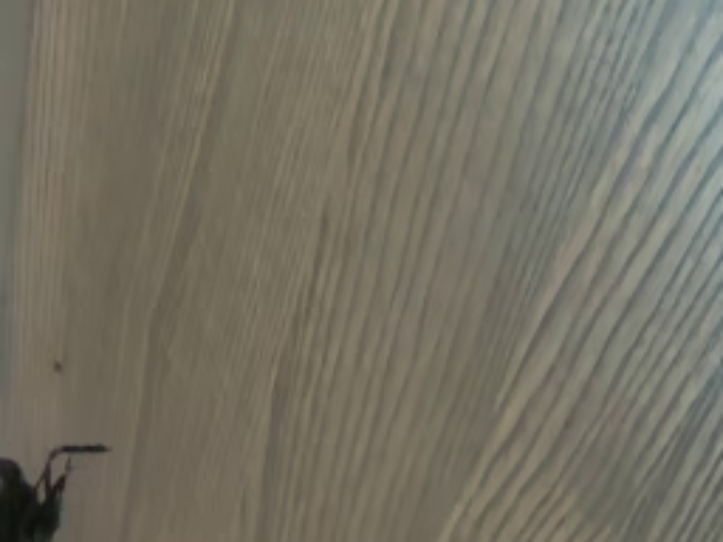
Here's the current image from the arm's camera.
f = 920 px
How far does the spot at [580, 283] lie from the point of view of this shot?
Approx. 35.3cm

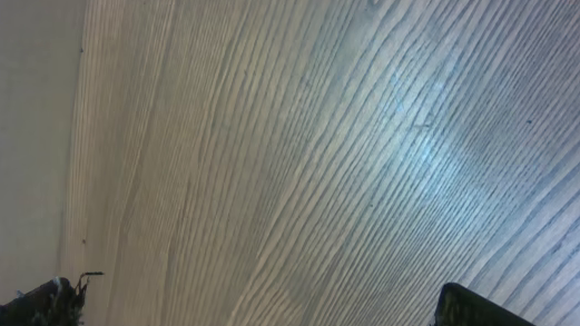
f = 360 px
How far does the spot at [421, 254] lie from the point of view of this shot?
Approx. 30.2cm

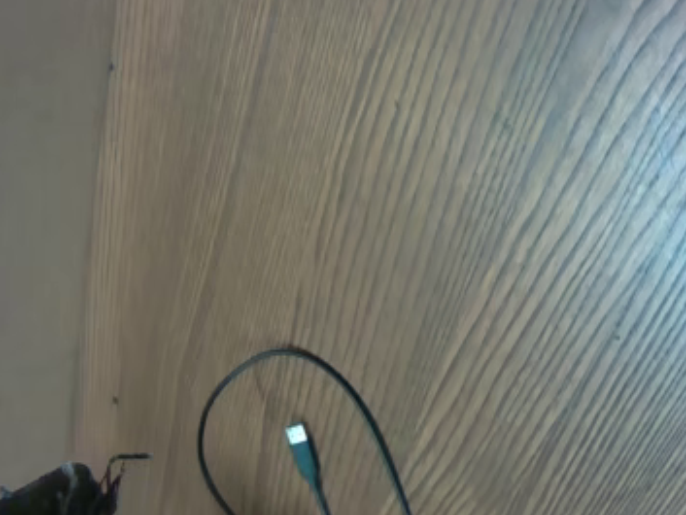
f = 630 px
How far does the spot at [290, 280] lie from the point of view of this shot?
Approx. 44.9cm

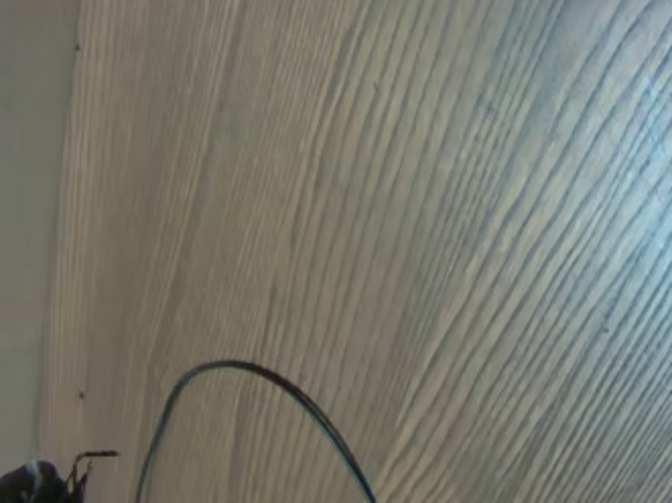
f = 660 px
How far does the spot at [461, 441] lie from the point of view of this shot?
Approx. 36.5cm

